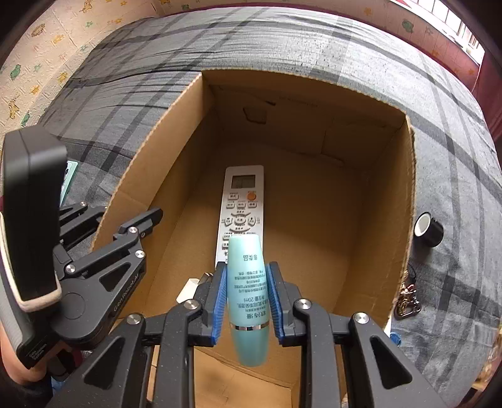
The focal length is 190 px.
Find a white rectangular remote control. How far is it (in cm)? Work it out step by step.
Pixel: (241, 213)
Endpoints: (220, 213), (262, 214)
Apparent span = √((262 - 220)² + (214 - 213)²) = 42 px
Real span ≈ 4.5 cm
Depth = focal length × real span / apparent span = 190 × 4.5 / 42 = 20.4 cm
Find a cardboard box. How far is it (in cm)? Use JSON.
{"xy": [335, 153], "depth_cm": 20.7}
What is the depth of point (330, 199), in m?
0.210
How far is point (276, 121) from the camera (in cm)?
20.2
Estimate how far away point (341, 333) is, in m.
0.063
